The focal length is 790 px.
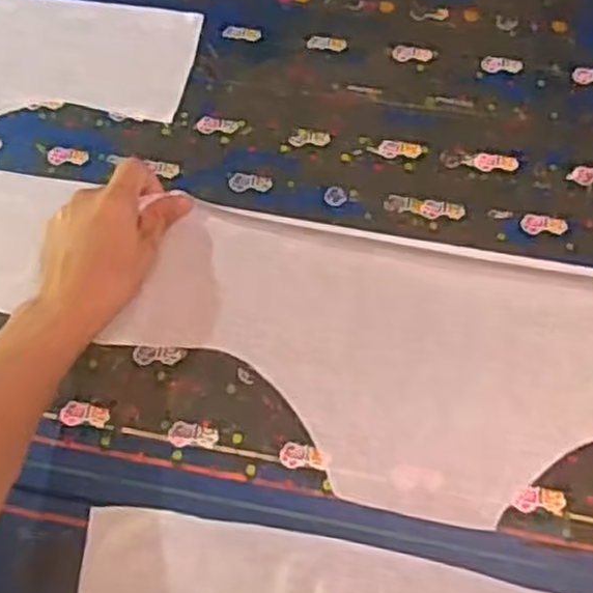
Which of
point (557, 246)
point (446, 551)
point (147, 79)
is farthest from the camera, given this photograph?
point (147, 79)

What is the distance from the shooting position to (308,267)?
0.577 metres

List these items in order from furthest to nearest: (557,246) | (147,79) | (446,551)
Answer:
(147,79), (557,246), (446,551)

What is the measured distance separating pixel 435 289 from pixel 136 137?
0.275 m

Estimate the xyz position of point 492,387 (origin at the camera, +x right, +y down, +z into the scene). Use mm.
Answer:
(130, 58, 544)

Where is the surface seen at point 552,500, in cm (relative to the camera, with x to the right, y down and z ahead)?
(16.1, 12.6, 52.8)

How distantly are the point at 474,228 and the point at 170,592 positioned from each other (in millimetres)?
329

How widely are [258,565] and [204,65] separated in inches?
15.86

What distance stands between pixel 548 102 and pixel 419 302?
22.7 centimetres

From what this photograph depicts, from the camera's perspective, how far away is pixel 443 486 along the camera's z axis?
0.529 m

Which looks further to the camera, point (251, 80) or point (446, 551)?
point (251, 80)

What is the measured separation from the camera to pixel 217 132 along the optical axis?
25.31 inches

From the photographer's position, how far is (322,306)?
0.568 m

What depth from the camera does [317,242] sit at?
1.913 ft

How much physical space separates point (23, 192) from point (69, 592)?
29.3cm

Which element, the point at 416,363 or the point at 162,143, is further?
the point at 162,143

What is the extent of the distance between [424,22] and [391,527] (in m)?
0.425

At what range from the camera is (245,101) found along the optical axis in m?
0.655

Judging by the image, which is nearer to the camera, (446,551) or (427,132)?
(446,551)

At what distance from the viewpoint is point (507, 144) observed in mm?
634

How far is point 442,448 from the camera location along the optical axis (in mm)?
536

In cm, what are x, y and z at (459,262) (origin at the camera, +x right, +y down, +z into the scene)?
(11.4, -2.5, 56.3)

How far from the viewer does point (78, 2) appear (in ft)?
2.302
